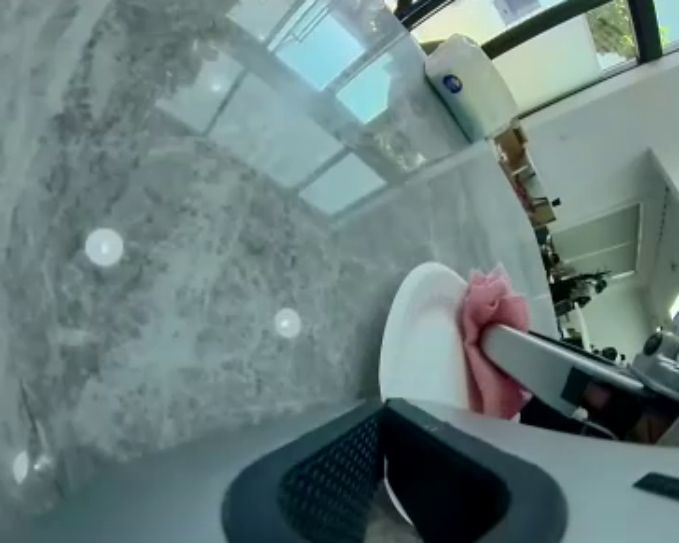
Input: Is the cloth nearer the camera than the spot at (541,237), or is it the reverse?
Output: The nearer one is the cloth.
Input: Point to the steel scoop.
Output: The camera can't see the steel scoop from here.
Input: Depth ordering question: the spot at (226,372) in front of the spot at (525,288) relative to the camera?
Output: yes
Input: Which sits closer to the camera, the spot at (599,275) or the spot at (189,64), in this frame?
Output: Looks like the spot at (189,64).
